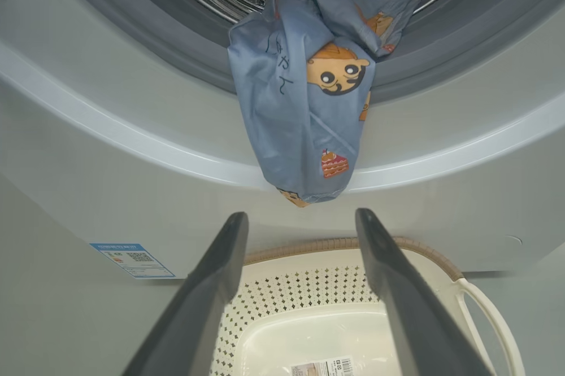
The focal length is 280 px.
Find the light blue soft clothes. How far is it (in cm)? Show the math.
Location: (302, 122)
Edge pixels: (229, 40), (369, 97)
Size in the image = √((369 - 229)² + (97 - 40)²) = 151 px
True size ≈ 10.0 cm
Depth = focal length × true size / size in the image = 280 × 10.0 / 151 = 18.5 cm
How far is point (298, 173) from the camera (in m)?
0.204
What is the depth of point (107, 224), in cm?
30.4
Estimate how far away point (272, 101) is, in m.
0.186
